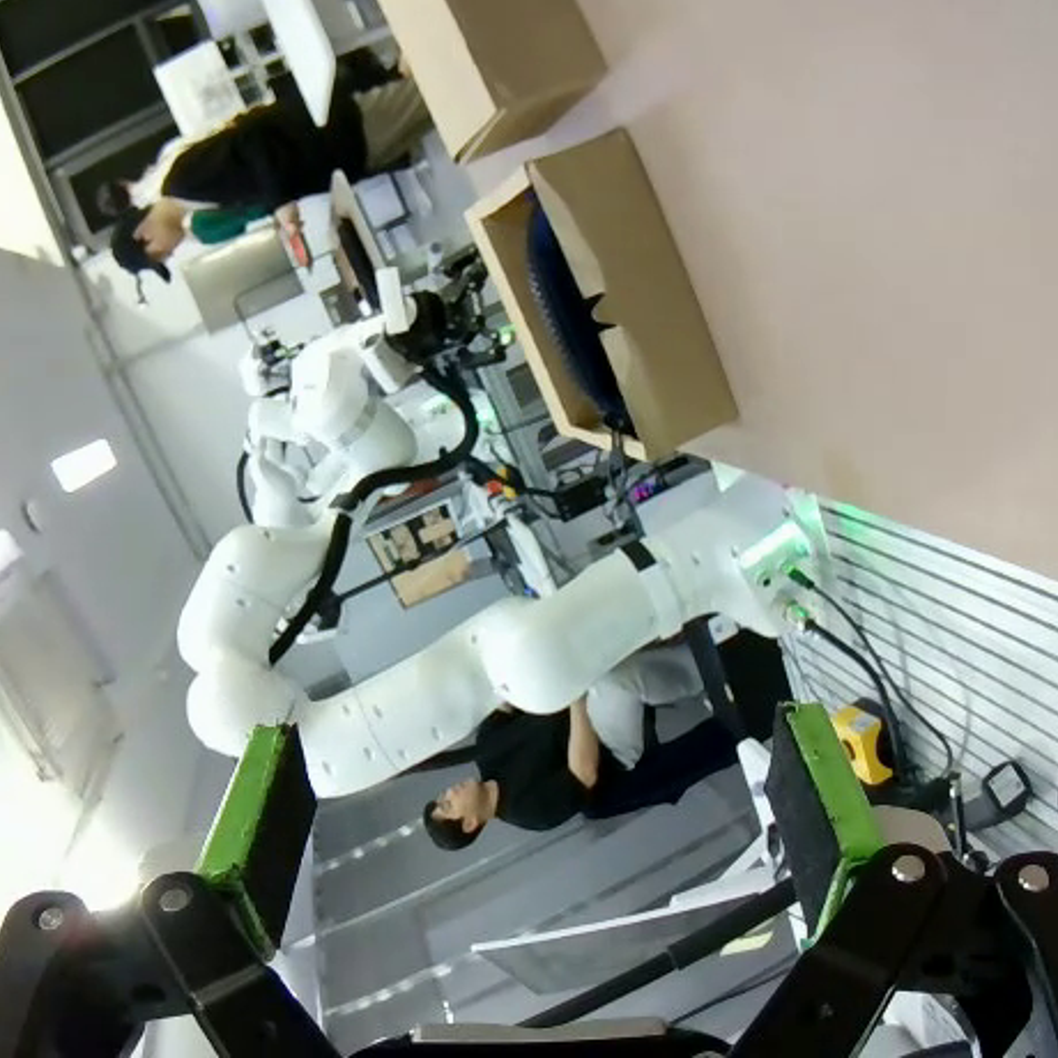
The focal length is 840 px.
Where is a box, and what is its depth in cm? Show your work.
Pixel: (592, 185)
Edges: (540, 160), (666, 454)
Span in pixels = sqrt((666 - 540)^2 + (454 - 160)^2) = 320 px
Physical span: about 23.7 cm
Depth = focal length * physical span / span in pixels = 840 * 23.7 / 320 = 62.2 cm
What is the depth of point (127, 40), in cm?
523.3
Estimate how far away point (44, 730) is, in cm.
273.3
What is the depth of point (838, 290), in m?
0.436
